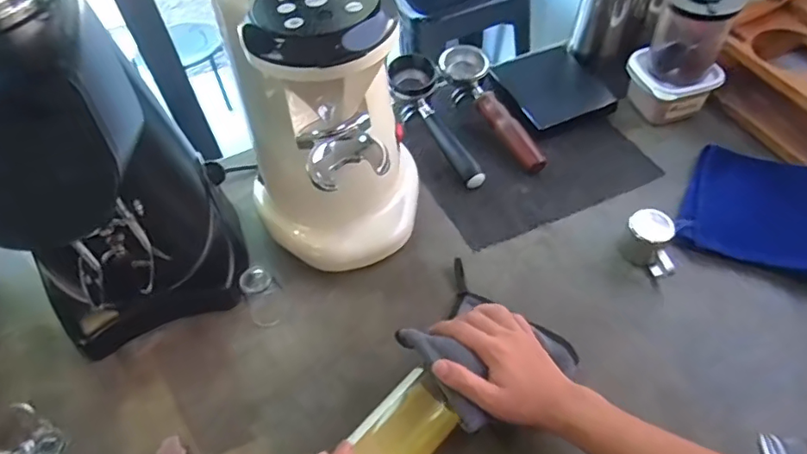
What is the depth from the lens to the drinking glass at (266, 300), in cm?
61.6
